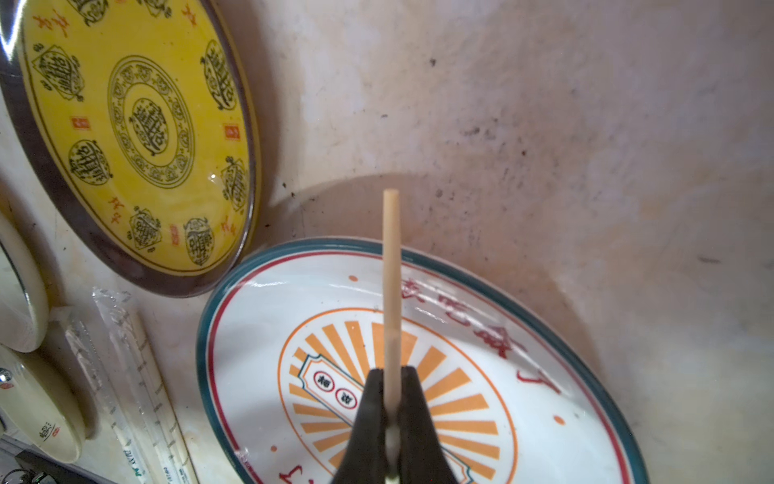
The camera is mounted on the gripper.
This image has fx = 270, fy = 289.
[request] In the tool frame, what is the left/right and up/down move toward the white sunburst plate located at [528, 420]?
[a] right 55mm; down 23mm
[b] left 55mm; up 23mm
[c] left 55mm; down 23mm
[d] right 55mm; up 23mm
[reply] a
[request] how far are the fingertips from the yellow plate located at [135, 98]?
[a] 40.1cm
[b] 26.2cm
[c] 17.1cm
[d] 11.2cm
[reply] c
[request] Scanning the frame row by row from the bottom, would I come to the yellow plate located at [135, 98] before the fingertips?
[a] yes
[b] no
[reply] b
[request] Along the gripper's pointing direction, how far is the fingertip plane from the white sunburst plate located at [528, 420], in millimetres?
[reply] 5mm
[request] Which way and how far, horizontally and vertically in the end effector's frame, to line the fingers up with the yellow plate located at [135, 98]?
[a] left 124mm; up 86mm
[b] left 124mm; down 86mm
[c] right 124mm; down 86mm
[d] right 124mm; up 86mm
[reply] a
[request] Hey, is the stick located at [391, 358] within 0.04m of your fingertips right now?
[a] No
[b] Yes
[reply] b
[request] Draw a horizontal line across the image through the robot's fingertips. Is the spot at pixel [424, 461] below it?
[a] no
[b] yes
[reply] b
